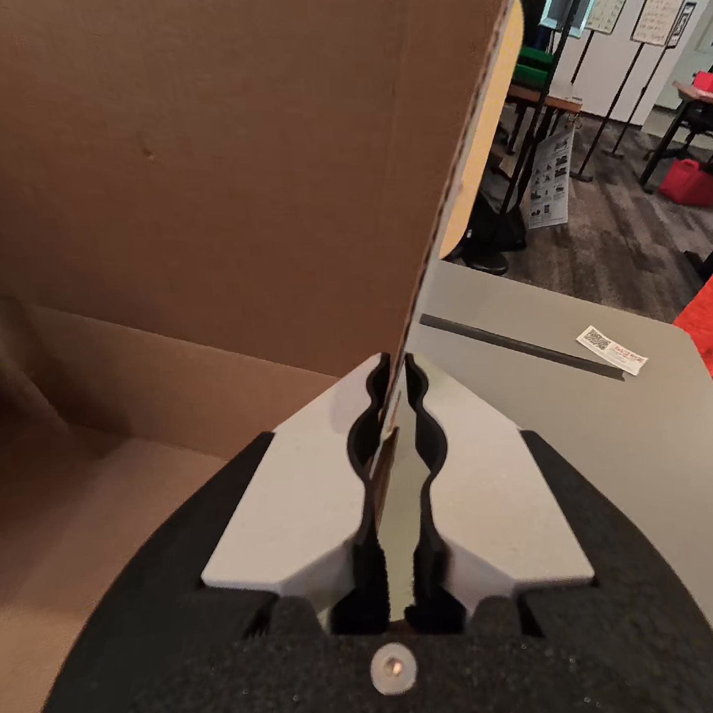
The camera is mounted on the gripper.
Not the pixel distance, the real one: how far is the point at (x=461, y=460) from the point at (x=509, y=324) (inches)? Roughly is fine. 19in
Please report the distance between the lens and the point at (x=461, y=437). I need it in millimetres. 89mm
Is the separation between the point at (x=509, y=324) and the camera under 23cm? No
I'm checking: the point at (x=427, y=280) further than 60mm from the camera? Yes
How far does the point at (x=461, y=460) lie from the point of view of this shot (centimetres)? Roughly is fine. 8cm
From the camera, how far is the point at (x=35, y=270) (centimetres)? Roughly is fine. 25cm
